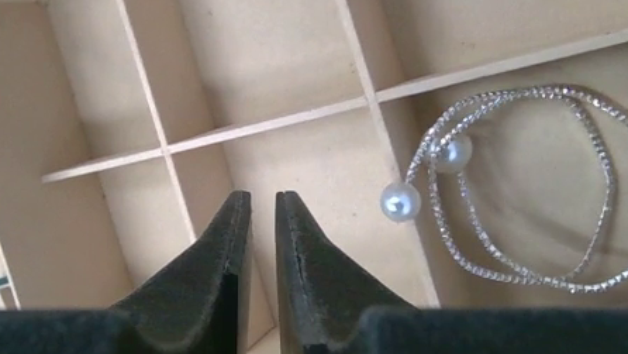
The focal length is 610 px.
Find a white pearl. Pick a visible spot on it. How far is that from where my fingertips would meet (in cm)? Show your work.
Where the fingertips would meet: at (262, 202), depth ≈ 15.0 cm
White pearl: at (454, 154), depth ≈ 18.0 cm
Ahead = object depth − fingertip depth = 18.0 − 15.0 = 3.0 cm
Right of the fingertips ≈ 5.6 cm
Down from the fingertips ≈ -1.1 cm
Total distance = √(ahead² + right² + down²) = √(3.0² + 5.6² + (-1.1)²) = 6.4 cm
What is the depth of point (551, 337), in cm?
3.3
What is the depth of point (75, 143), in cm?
27.2
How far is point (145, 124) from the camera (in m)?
0.261
